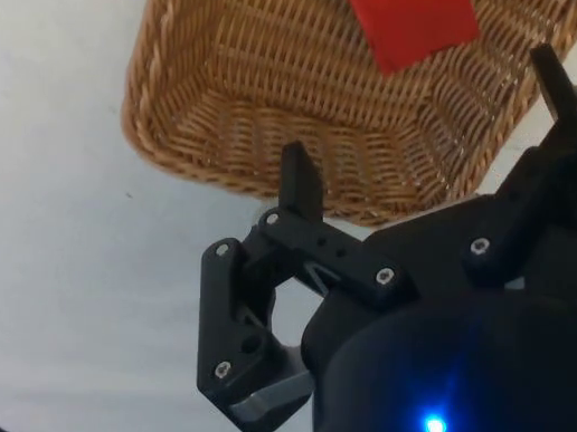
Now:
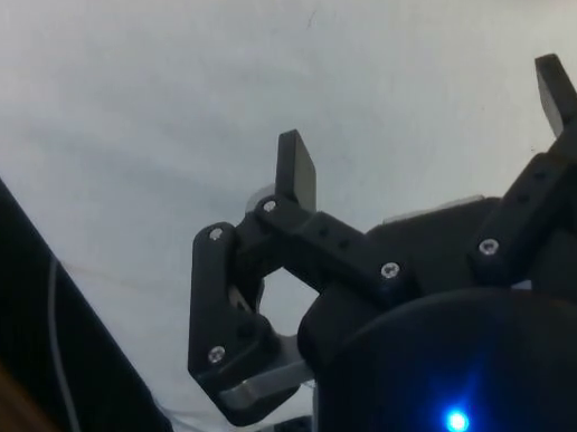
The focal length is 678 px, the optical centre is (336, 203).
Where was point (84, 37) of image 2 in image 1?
[24, 322]
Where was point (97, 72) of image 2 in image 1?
[47, 342]
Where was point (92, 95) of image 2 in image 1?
[51, 359]
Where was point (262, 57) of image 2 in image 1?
[186, 297]
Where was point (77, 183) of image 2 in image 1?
[69, 421]
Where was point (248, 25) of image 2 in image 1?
[162, 279]
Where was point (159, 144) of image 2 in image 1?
[126, 378]
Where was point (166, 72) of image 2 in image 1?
[106, 328]
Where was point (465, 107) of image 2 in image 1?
hidden
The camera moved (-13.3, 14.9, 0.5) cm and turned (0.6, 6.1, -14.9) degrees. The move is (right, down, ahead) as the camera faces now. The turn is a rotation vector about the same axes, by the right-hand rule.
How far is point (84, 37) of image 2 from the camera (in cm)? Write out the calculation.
In image 1: (24, 322)
Lens distortion: small
Without the rotation = (24, 322) rotated by (-0.6, -6.1, 14.9) degrees = (-91, 237)
Disparity in y = 237 − 37 = 200 px
Pixels from centre = 237 − 203 = 34 px
Depth = (focal length × move down − pixels from centre × move ahead) ÷ disparity = (678 × 14.9 − 34 × 0.5) ÷ 200 = (10102.2 − 17) ÷ 200 = 10085.2 ÷ 200 = 50.4 cm
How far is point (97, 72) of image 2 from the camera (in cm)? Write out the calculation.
In image 1: (47, 342)
Lens distortion: small
Without the rotation = (47, 342) rotated by (-0.6, -6.1, 14.9) degrees = (-72, 264)
Disparity in y = 264 − 72 = 192 px
Pixels from centre = 264 − 203 = 61 px
Depth = (focal length × move down − pixels from centre × move ahead) ÷ disparity = (678 × 14.9 − 61 × 0.5) ÷ 192 = (10102.2 − 30.5) ÷ 192 = 10071.7 ÷ 192 = 52.5 cm
